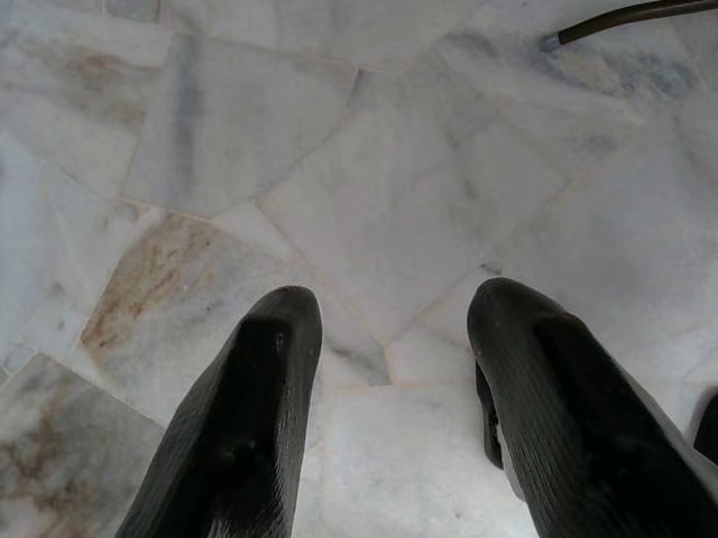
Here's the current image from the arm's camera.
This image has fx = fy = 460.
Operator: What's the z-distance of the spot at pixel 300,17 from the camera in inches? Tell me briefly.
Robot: 31.7in, roughly.
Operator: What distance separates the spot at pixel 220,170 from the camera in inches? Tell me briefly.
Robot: Close to 30.4in.
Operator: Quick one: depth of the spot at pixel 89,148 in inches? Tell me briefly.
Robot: Roughly 32.6in.
